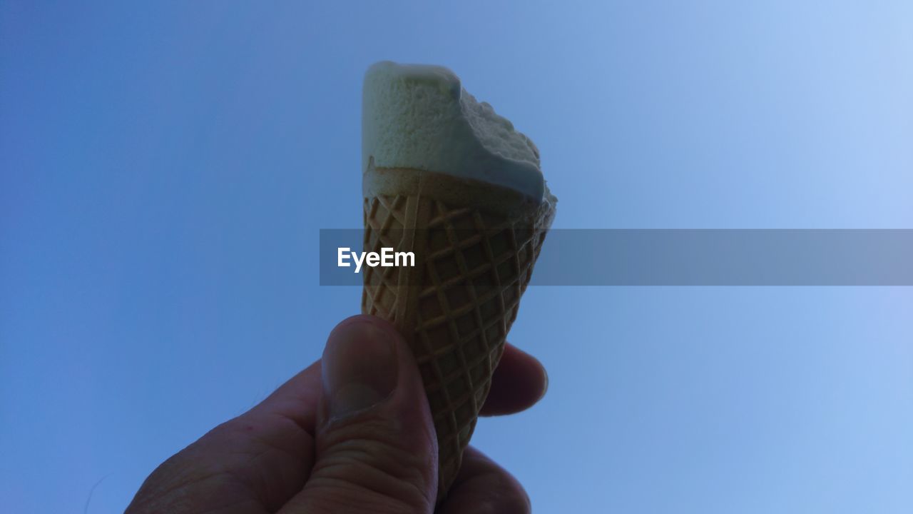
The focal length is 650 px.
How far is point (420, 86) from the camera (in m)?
0.177
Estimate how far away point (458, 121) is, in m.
0.175
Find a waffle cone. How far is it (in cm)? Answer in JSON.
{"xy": [452, 285], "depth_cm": 18.3}
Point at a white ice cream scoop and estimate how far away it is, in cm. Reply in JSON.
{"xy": [442, 130], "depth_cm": 17.6}
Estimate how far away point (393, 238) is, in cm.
18.4
